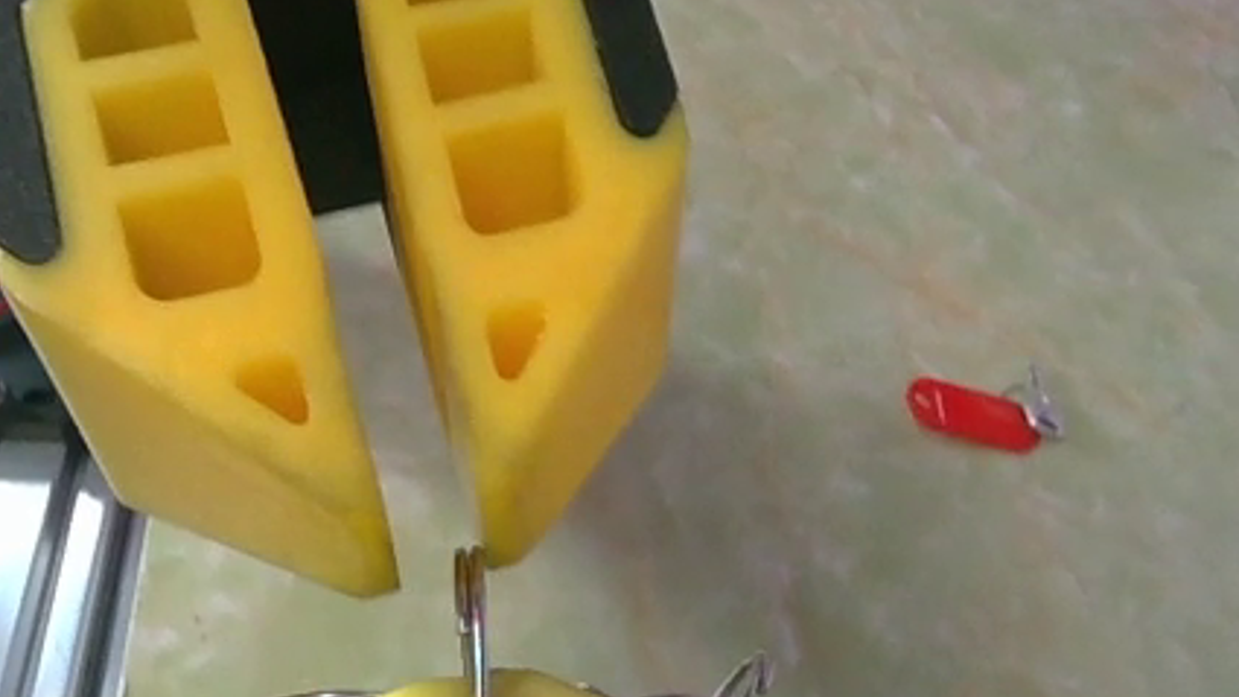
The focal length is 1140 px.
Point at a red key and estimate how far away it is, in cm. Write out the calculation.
Location: (972, 415)
Endpoints: (908, 399), (1038, 431)
Size in pixels = sqrt((1038 - 908)**2 + (431 - 399)**2) = 134 px
True size ~ 4.6 cm
Distance = focal length * true size / size in pixels = 1140 * 4.6 / 134 = 39.1 cm
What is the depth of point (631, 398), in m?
0.105
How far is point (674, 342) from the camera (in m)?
0.412
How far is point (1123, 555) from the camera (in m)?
0.360
